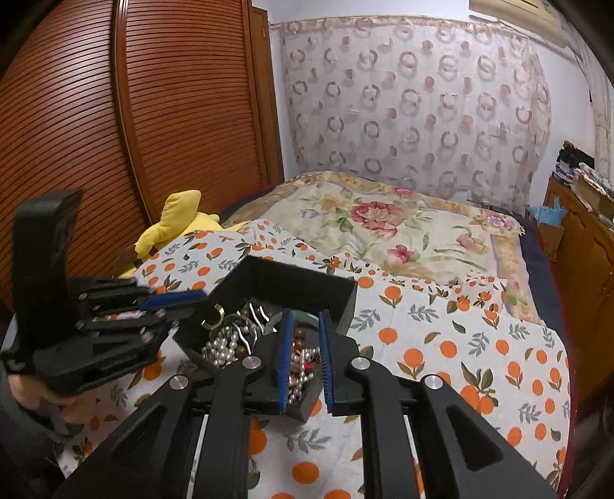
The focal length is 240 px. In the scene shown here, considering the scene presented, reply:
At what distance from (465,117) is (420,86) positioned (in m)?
0.418

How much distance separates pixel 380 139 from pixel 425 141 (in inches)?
14.86

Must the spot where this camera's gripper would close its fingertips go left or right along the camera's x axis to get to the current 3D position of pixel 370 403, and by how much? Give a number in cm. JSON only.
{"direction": "right", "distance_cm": 1.7}

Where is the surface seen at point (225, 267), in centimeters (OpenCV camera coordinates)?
(-12.2, 1.3, 34.5)

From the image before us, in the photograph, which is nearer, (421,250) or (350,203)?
(421,250)

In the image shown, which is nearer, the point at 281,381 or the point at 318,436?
the point at 281,381

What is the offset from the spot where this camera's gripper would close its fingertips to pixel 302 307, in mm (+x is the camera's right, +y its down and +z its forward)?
(-4, 17, 130)

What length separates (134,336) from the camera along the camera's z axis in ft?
0.357

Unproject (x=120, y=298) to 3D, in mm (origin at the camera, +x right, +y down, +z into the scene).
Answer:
(-147, 31, 144)

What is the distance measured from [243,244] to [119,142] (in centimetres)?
70.3

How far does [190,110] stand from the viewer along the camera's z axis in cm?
74.9

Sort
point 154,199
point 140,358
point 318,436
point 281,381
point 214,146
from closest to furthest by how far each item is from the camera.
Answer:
point 281,381
point 140,358
point 318,436
point 154,199
point 214,146

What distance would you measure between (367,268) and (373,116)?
1.550 metres

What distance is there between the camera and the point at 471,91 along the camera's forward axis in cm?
109.3

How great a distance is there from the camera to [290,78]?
5.588 feet

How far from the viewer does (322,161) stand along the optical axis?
2.092m

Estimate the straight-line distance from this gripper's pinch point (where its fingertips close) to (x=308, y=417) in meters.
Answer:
0.107

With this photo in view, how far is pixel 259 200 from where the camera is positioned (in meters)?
1.121

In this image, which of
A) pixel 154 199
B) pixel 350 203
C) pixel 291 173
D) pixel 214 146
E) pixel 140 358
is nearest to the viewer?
pixel 140 358

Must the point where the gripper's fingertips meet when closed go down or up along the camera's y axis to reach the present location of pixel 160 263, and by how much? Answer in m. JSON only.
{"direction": "up", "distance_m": 0.028}

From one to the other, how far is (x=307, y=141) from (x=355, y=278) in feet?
6.816

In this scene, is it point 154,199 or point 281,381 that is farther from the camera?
point 154,199

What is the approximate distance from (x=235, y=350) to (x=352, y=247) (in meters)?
0.666

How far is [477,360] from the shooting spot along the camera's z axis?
18.4 cm

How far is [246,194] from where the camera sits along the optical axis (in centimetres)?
121.0

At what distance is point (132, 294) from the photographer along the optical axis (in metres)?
0.151

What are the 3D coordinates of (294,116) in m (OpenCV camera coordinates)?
(-0.106, -1.343, 1.933)
